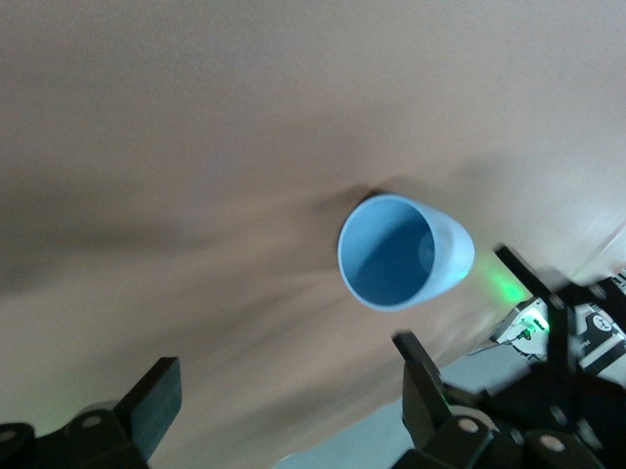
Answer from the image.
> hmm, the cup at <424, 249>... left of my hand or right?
right
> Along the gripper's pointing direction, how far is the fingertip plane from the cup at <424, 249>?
17.7cm
